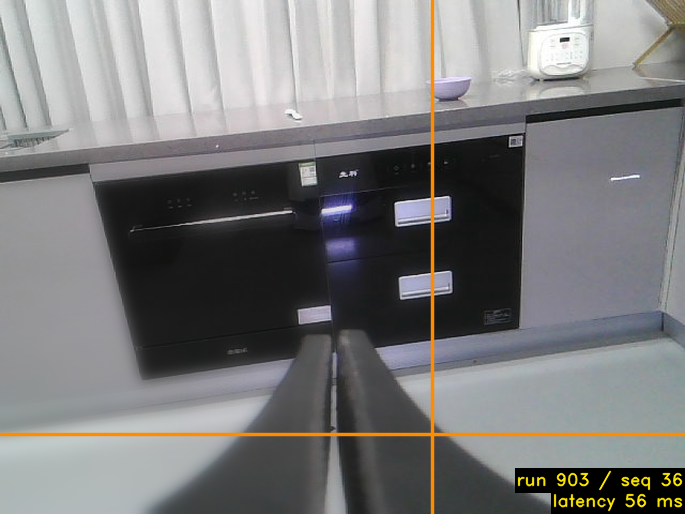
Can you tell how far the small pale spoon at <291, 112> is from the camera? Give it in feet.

5.3 ft

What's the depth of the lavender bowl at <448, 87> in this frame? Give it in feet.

5.1 ft

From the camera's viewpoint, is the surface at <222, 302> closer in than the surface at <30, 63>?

yes

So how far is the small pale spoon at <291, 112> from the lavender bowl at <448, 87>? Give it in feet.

1.5 ft

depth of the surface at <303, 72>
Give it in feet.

6.4 ft

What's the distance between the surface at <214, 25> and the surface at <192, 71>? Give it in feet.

0.6 ft

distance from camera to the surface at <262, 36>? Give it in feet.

6.2 ft

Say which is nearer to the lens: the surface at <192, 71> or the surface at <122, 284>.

the surface at <122, 284>

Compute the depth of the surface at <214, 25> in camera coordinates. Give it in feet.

6.1 ft

